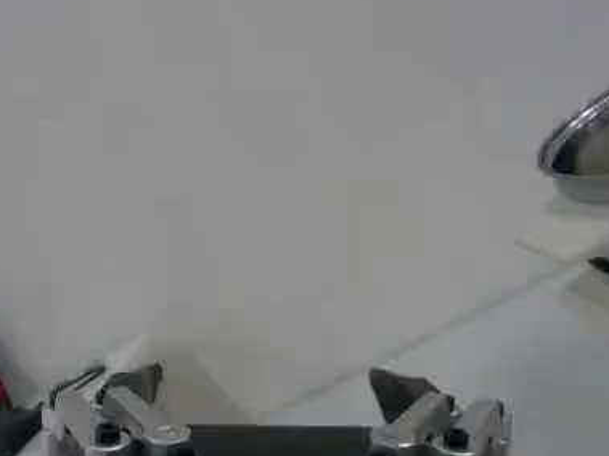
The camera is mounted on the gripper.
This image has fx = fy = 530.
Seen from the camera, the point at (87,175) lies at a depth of 73.9 cm.
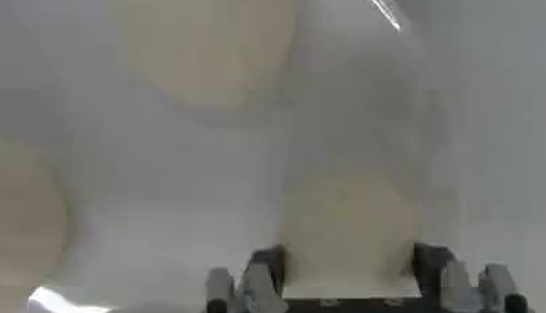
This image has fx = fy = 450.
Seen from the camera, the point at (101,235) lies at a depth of 21.8 cm.
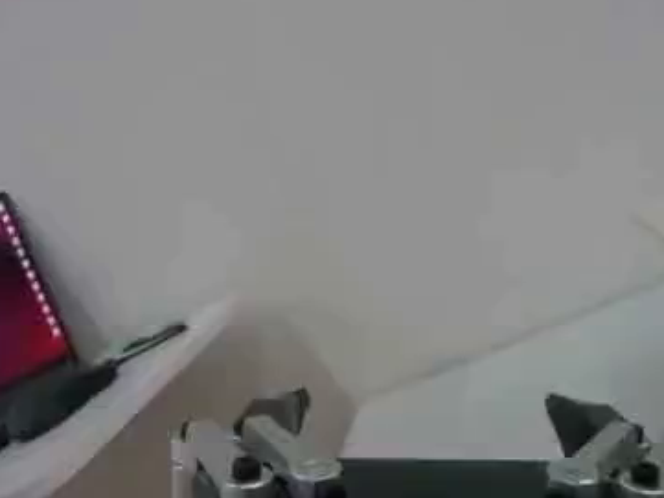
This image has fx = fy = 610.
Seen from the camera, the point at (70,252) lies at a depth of 89.0 cm.
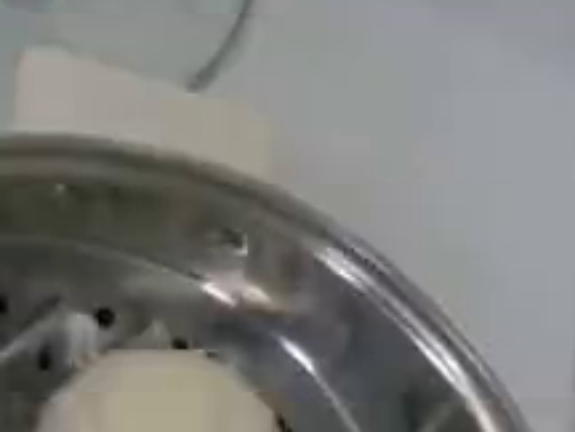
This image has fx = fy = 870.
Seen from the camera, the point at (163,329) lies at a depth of 28.2 cm.
